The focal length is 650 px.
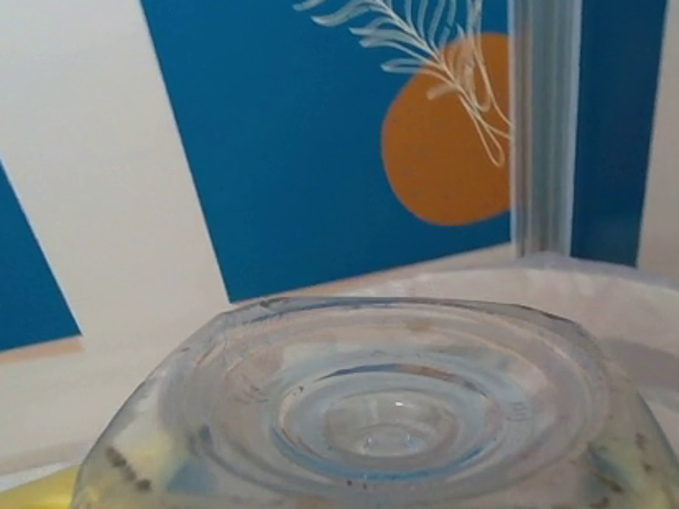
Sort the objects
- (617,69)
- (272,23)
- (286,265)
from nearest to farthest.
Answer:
(617,69) < (272,23) < (286,265)

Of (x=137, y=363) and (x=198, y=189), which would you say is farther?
(x=137, y=363)

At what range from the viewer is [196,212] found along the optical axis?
0.509m

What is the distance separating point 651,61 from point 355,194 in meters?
0.242

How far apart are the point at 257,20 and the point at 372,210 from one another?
0.174 m

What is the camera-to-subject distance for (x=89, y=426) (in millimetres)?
605

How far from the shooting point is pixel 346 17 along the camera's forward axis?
1.461ft

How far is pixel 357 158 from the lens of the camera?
1.654ft

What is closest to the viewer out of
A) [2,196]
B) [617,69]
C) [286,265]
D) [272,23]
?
[617,69]

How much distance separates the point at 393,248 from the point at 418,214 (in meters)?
0.038

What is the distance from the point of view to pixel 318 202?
519mm

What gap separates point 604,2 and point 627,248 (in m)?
0.165

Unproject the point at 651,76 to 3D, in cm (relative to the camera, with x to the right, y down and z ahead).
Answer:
(18.1, -10.4, 35.9)

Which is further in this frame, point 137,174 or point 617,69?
point 137,174

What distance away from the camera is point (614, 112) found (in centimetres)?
41.3

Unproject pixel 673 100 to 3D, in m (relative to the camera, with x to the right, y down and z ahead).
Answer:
(0.186, -0.086, 0.344)

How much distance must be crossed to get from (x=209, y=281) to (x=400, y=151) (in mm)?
190

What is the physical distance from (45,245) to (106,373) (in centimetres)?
13.3

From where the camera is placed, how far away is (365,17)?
447 mm

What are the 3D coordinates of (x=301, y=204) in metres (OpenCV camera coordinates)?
(-0.029, -0.040, 0.518)

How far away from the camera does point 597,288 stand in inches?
9.64

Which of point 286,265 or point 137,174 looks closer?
point 137,174

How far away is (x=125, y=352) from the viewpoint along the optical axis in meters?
0.570
